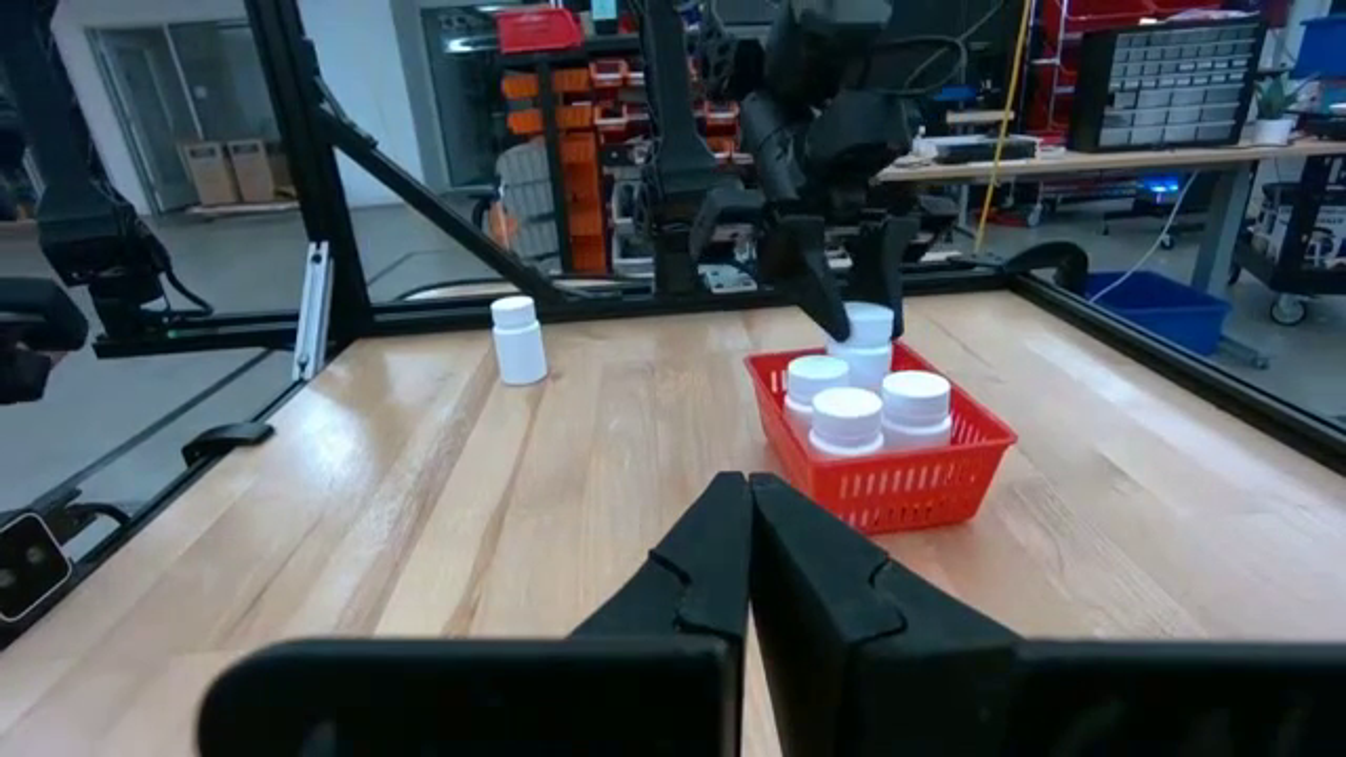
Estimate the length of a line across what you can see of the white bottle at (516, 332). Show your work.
Actual size: about 7.7 cm
Opposite edges: (510, 296), (525, 383)
Apparent size = sqrt((525 - 510)^2 + (383 - 296)^2) = 88 px
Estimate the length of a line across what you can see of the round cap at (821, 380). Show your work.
Actual size: about 3.4 cm
Opposite edges: (787, 380), (846, 380)
Apparent size = 846 - 787 = 59 px
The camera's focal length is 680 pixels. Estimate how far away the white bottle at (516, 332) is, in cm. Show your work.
Distance = focal length * actual size / apparent size = 680 * 7.7 / 88 = 59.5 cm
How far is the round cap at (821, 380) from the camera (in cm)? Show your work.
Distance = focal length * actual size / apparent size = 680 * 3.4 / 59 = 39.2 cm
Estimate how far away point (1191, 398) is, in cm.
48.6
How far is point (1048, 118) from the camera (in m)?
3.541
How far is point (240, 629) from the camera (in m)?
0.337
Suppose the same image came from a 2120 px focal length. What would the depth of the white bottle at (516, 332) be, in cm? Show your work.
Distance = focal length * actual size / apparent size = 2120 * 7.7 / 88 = 185.5 cm
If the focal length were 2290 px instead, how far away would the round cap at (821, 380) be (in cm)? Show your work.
Distance = focal length * actual size / apparent size = 2290 * 3.4 / 59 = 132.0 cm
